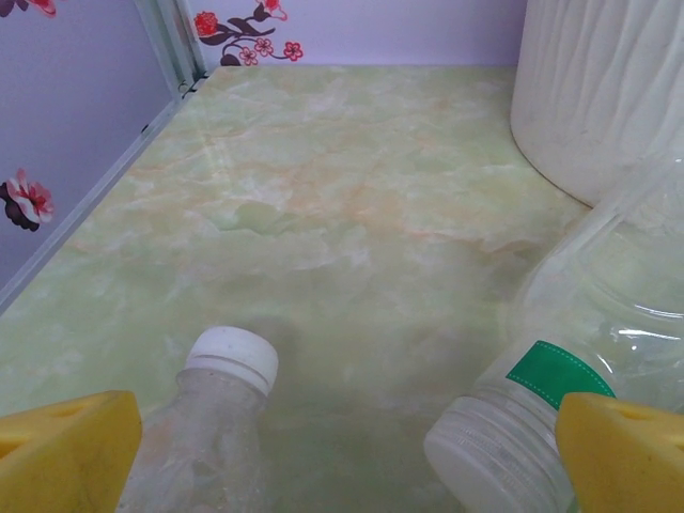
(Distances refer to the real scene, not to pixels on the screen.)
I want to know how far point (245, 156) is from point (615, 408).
I'd say 10.8 inches.
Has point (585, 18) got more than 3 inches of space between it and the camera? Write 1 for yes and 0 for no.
1
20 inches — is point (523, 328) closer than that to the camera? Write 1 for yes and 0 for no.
1
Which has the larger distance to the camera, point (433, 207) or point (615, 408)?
The more distant is point (433, 207).
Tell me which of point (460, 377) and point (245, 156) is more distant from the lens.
Point (245, 156) is farther.
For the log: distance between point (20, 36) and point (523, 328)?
About 14.7 inches.
